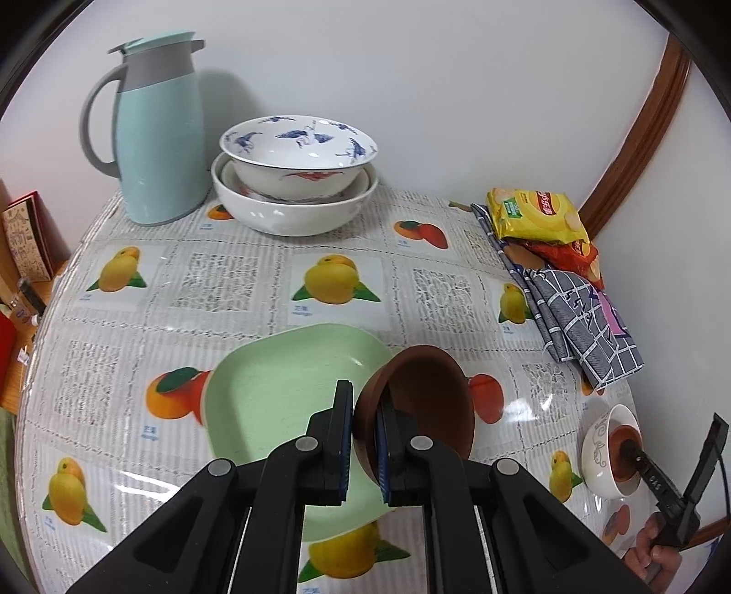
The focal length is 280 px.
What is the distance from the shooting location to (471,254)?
0.38 m

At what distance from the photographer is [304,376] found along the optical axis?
209 millimetres

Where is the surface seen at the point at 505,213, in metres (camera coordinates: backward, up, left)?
(-0.382, 0.166, -0.228)

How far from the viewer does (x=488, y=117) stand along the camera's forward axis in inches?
13.42

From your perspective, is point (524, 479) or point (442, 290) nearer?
point (524, 479)

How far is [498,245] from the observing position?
1.350 feet

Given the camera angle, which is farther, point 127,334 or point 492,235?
point 492,235

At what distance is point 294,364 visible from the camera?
209 mm

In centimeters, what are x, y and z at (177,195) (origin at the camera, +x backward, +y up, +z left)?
(-26.4, 14.9, 22.2)

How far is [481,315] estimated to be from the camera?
0.32 m

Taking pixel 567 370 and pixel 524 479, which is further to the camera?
pixel 567 370

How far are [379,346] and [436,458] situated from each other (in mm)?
143

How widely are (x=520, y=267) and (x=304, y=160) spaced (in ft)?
1.16

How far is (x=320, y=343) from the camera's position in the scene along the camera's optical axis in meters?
0.21

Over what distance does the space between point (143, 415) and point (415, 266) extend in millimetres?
320

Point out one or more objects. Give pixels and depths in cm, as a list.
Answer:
- blue-patterned bowl (301, 155): 33.7 cm
- large white bowl (292, 210): 23.9 cm
- green plate (274, 379): 20.1 cm

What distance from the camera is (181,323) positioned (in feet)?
0.71

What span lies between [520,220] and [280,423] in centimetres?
43.0
